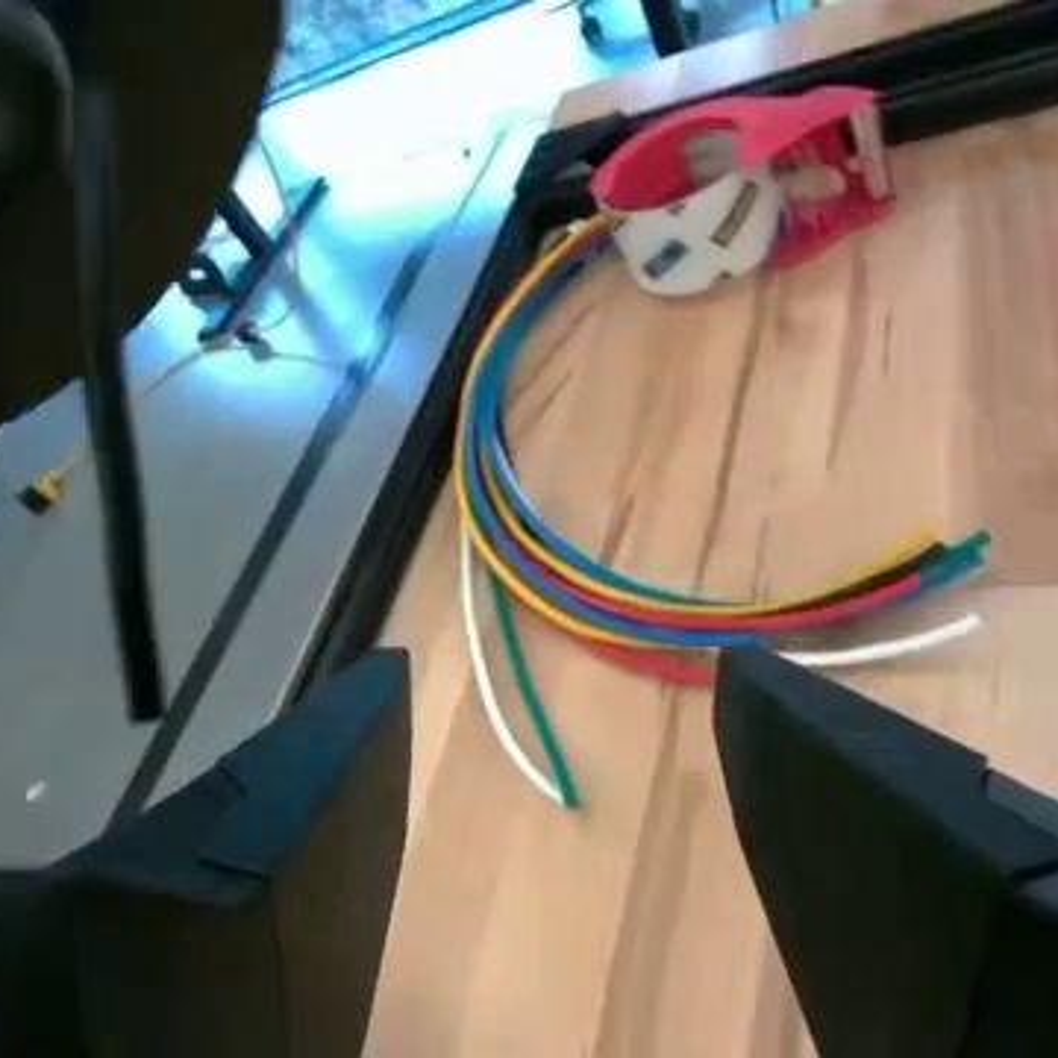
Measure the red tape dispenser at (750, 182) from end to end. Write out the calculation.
Actual span ≈ 12.3 cm
Opposite edges: (613, 221), (882, 146)
Apparent span = √((882 − 613)² + (221 − 146)²) = 279 px
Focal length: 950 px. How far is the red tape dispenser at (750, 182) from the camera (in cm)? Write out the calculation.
Distance = focal length × actual span ÷ apparent span = 950 × 12.3 ÷ 279 = 41.9 cm
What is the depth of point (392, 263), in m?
2.52
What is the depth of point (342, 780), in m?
0.07
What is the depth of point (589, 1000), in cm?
28.0
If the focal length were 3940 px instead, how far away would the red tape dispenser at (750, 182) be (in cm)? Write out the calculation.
Distance = focal length × actual span ÷ apparent span = 3940 × 12.3 ÷ 279 = 173.7 cm
